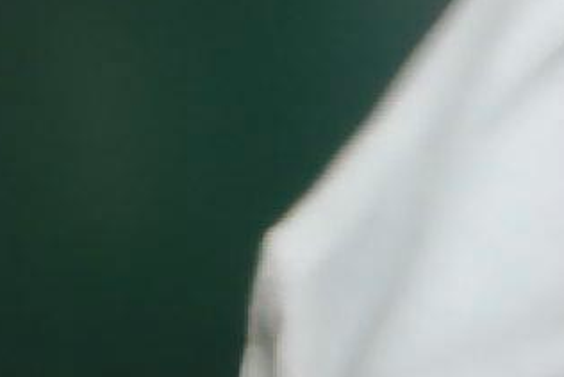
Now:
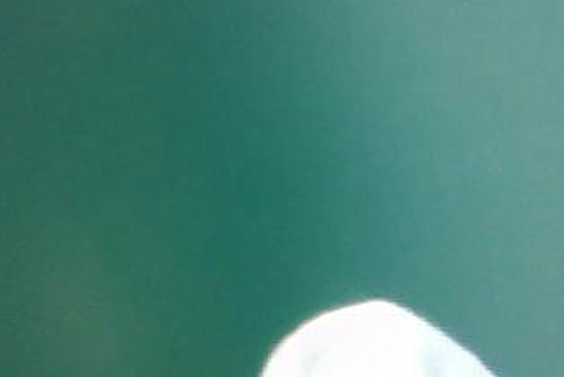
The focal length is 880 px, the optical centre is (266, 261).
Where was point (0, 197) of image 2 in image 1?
out of view
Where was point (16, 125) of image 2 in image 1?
out of view
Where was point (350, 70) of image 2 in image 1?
out of view
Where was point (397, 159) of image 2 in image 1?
out of view
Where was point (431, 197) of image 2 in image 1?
out of view
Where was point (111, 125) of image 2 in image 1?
out of view
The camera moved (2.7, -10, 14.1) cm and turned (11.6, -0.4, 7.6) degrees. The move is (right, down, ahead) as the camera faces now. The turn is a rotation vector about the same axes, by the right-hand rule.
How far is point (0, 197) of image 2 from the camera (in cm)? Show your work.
In image 1: out of view, so can't triangulate
Estimated depth ~ 27.5 cm
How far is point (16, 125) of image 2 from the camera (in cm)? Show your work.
In image 1: out of view, so can't triangulate
Estimated depth ~ 28.7 cm
